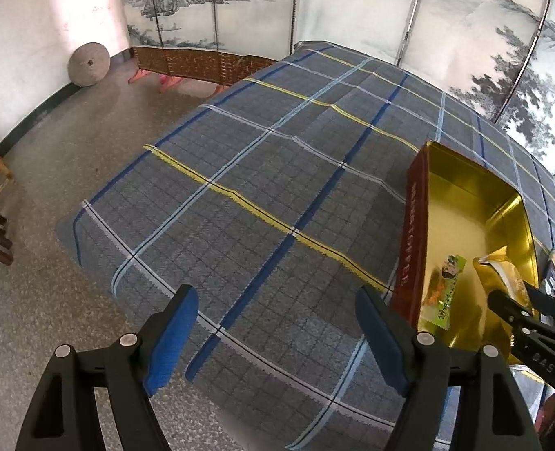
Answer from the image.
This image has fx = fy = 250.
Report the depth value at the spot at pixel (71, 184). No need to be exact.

106 centimetres

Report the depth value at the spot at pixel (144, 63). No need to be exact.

150 centimetres

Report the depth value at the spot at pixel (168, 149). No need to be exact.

28 centimetres

